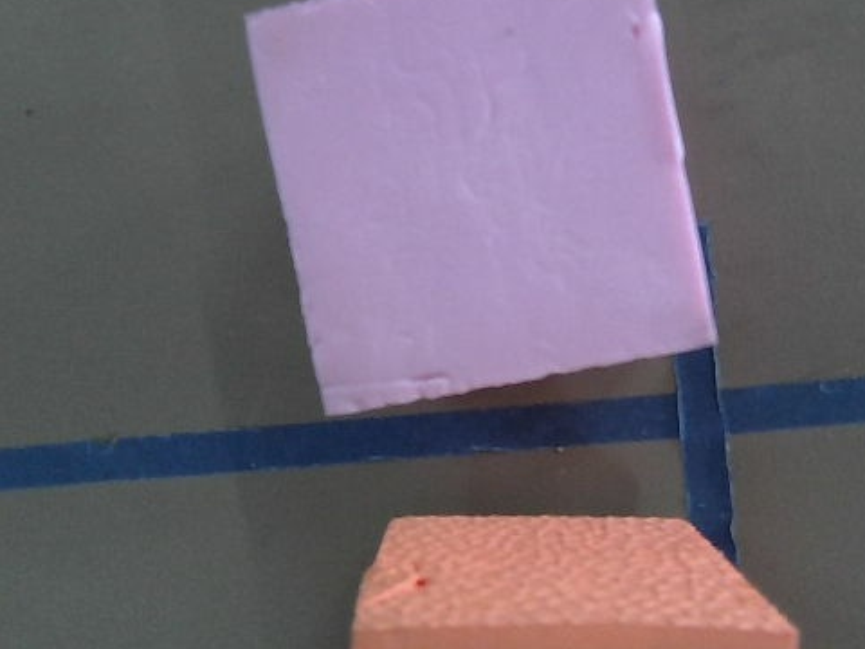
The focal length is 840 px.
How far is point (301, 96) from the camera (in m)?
0.125
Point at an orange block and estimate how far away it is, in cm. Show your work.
Pixel: (568, 630)
Opposite edges: (354, 626), (793, 626)
Size in the image = 793 − 354 = 439 px
Actual size ≈ 5.8 cm
Depth = focal length × actual size / size in the image = 840 × 5.8 / 439 = 11.1 cm
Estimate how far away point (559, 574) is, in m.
0.125
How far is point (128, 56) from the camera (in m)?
0.188
